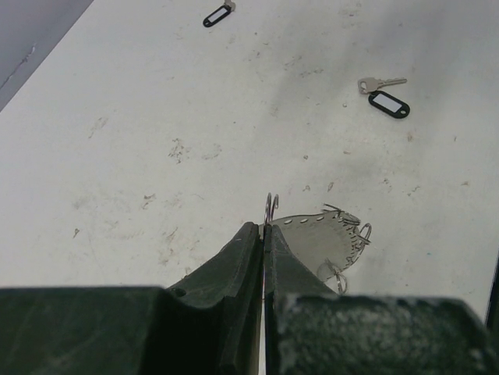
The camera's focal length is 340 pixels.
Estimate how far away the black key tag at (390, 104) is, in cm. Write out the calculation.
Real size ≈ 4.8 cm
Edges: (369, 94), (408, 114)
Size in pixels = sqrt((408 - 369)^2 + (114 - 94)^2) = 44 px
Distance = focal length * real size / size in pixels = 340 * 4.8 / 44 = 37.1 cm
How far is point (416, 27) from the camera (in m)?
0.407
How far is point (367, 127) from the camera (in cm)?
36.3
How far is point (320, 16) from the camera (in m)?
0.455
